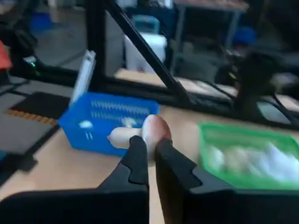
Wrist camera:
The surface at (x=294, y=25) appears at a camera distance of 0.25 m.
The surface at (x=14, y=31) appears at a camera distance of 0.49 m.
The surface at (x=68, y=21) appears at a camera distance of 3.71 m.
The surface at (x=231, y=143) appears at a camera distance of 0.36 m.
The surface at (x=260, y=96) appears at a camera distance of 0.44 m.
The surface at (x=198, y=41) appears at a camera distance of 2.81 m.
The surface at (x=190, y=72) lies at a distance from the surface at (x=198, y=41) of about 0.44 m.
